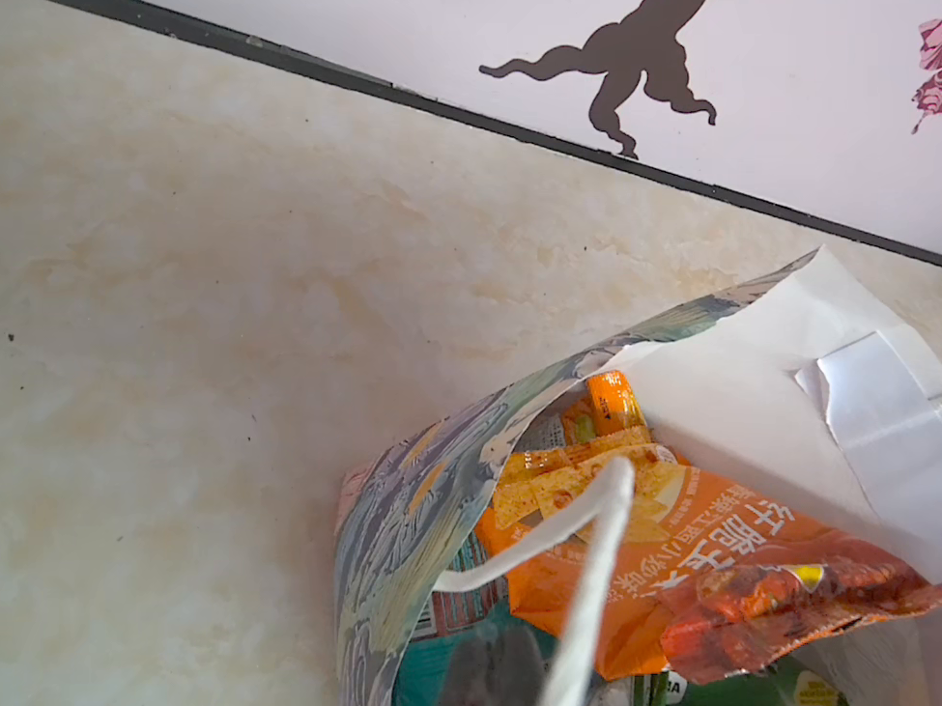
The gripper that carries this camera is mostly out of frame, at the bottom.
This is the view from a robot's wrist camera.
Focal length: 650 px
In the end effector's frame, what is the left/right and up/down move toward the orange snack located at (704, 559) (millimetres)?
Right: 74 mm / down: 78 mm.
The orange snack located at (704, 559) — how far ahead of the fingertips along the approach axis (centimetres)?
~9.5 cm.
